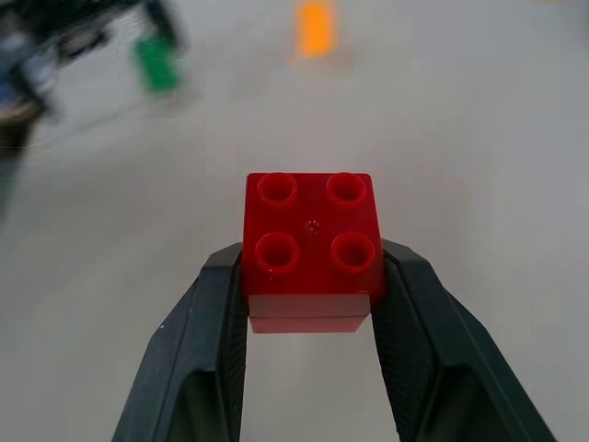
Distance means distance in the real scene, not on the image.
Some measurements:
point-to-point distance the spot at pixel column 390, row 246–the spot at pixel column 282, row 267: 0.028 m
camera range gap the spot at pixel column 390, row 246 over the spot at pixel column 482, row 388: 0.030 m
farther from camera (the spot at pixel column 282, row 267 vs the spot at pixel column 73, row 21): the spot at pixel column 73, row 21
